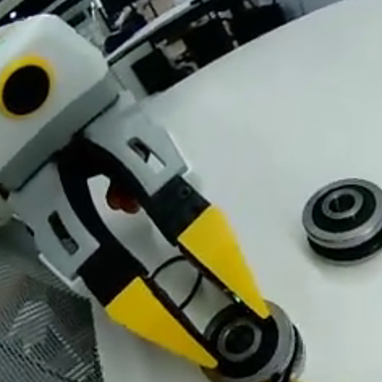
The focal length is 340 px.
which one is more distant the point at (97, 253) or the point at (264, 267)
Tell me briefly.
The point at (264, 267) is more distant.
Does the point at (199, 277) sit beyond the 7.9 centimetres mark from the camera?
Yes.
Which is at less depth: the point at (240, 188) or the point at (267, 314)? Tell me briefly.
I'd say the point at (267, 314).
